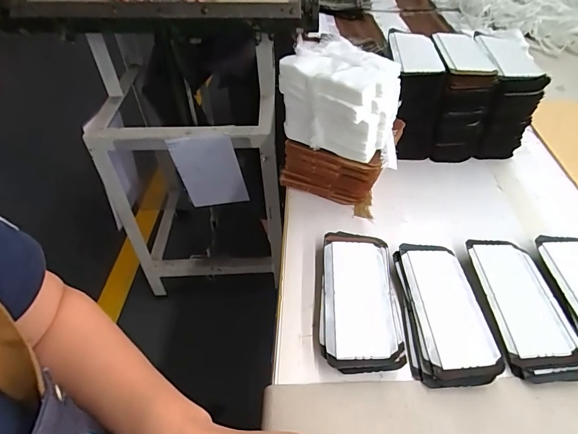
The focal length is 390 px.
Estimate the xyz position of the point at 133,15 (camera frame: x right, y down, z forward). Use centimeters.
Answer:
(-30.1, -39.5, 79.1)

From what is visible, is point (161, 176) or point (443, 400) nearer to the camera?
point (443, 400)

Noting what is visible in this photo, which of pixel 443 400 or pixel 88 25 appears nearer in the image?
pixel 443 400

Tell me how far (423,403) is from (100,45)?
982mm

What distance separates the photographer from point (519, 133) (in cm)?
58.8

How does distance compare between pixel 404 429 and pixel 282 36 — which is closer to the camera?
pixel 404 429

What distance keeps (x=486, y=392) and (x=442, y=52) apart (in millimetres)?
535

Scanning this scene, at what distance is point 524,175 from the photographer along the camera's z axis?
0.595 metres

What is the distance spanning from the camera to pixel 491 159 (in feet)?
2.057

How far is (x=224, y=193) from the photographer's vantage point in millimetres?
998

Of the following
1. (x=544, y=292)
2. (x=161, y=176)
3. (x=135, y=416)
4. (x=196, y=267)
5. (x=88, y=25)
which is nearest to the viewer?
(x=135, y=416)

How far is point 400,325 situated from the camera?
40.6 centimetres

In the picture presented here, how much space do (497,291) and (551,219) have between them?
0.203 m

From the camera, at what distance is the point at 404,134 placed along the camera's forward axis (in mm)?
587

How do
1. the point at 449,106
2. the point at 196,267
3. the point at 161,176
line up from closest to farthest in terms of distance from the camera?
the point at 449,106, the point at 196,267, the point at 161,176

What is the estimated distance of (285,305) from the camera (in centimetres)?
44.5

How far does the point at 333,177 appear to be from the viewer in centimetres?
53.0

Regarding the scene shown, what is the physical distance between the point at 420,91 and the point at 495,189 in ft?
0.633

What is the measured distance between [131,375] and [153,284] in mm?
983

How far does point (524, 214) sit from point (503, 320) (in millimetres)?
211

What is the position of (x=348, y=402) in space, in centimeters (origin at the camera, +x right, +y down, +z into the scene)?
(5.8, 17.6, 36.3)

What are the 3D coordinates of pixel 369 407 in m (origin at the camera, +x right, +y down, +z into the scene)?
(0.077, 0.179, 0.358)

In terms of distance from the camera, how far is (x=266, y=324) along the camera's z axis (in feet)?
4.205
